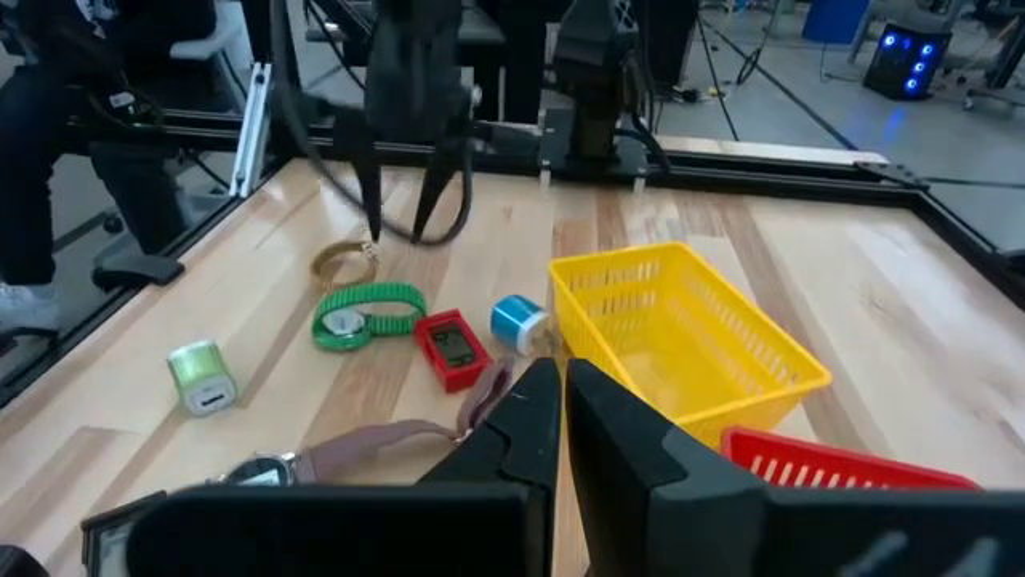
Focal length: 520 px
Q: How far is the yellow basket at (660, 321) from me, looking through this camera? Roughly is fine.
A: Approximately 39 centimeters.
Q: distance the black box at (908, 48) and the green watch at (346, 327)
Roughly is fine.
A: Approximately 477 centimeters.
Q: Camera-wise, the brown strap at (325, 266) or the green watch at (346, 327), which is closer?
A: The green watch.
